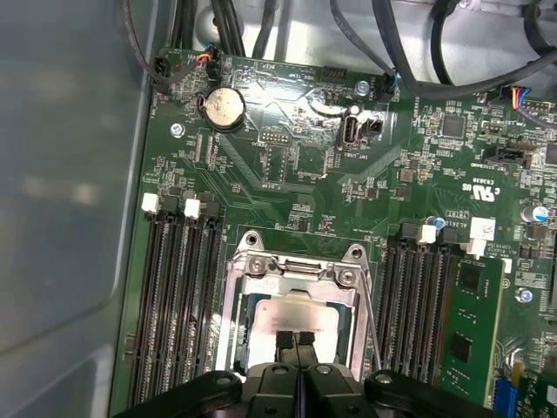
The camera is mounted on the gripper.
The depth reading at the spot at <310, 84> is 0.18 meters.
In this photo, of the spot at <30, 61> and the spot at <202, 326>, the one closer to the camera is the spot at <30, 61>.
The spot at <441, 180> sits 0.18 meters from the camera.
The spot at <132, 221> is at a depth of 0.18 meters.
